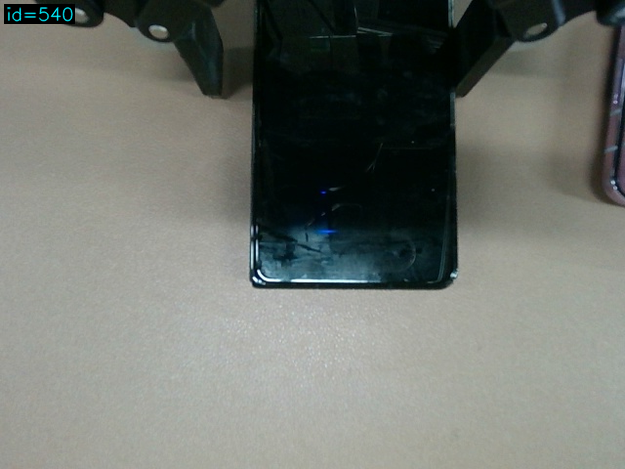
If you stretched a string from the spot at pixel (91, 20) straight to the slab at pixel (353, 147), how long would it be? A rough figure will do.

about 80 mm

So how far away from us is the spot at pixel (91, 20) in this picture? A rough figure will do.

about 98 mm

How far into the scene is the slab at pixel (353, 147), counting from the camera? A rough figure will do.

about 122 mm

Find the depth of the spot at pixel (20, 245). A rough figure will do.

about 140 mm

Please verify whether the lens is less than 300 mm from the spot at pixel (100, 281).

yes

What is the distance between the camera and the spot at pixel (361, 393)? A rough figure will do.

about 132 mm

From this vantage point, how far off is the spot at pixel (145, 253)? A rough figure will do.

about 139 mm

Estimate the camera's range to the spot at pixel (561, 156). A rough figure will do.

about 138 mm

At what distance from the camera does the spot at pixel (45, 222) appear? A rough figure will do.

about 141 mm

